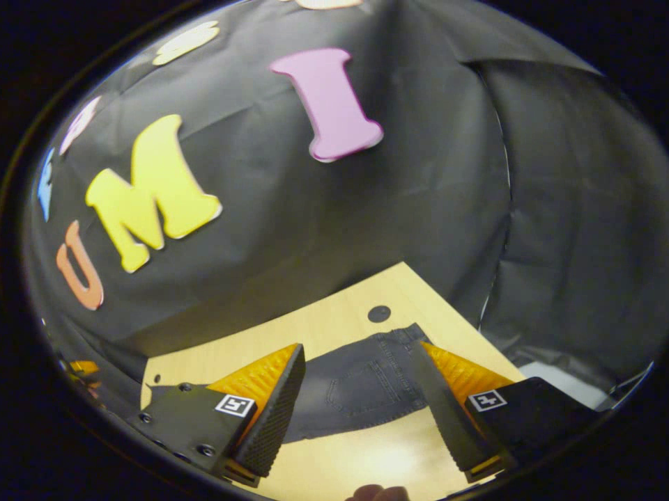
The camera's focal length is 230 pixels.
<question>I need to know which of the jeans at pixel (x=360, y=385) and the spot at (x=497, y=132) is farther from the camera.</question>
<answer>The spot at (x=497, y=132)</answer>
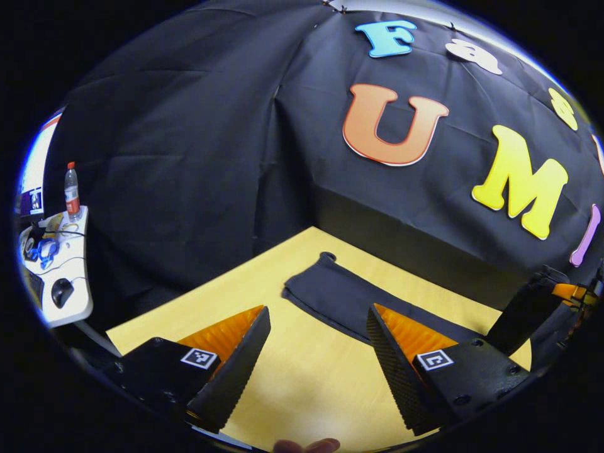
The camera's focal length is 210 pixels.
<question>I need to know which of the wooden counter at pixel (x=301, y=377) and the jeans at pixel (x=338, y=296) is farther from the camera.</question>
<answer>The jeans</answer>
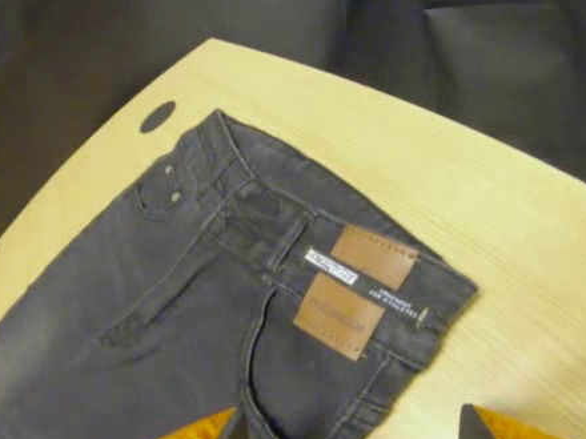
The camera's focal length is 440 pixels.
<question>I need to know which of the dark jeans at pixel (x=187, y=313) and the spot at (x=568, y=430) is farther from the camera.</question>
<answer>The dark jeans at pixel (x=187, y=313)</answer>
